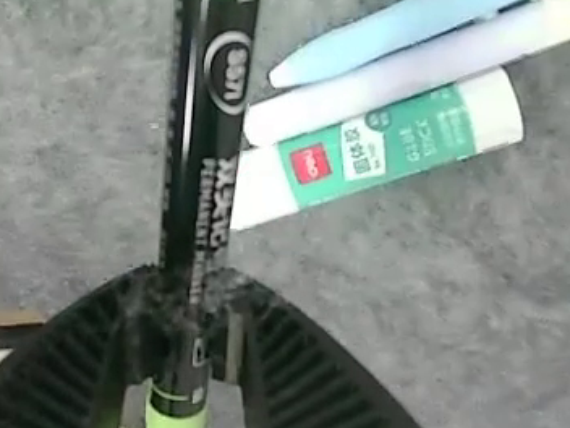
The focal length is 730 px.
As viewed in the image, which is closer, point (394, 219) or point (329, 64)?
point (329, 64)

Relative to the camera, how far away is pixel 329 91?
0.605 feet

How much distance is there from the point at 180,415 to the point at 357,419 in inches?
1.77

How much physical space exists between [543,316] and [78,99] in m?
0.155

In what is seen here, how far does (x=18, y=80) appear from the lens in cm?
19.1

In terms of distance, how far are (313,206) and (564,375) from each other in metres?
0.105

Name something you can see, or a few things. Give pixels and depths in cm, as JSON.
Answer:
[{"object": "glue stick", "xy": [384, 143], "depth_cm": 18.4}, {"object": "cream pen", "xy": [546, 26], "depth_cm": 17.7}, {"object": "green highlighter", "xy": [219, 29], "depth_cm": 9.3}]

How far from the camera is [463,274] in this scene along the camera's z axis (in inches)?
8.91

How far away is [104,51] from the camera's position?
187mm

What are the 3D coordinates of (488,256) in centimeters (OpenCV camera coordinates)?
(6.0, 1.3, 22.3)

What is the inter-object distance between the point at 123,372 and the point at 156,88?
0.100m

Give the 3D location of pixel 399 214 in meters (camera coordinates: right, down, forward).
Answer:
(0.033, 0.000, 0.215)

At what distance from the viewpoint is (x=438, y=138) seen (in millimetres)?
182

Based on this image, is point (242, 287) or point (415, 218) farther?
point (415, 218)

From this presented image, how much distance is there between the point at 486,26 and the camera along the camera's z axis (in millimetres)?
177

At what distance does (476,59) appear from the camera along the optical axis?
18.1cm

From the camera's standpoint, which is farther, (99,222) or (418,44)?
(99,222)

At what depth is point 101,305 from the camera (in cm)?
11.3
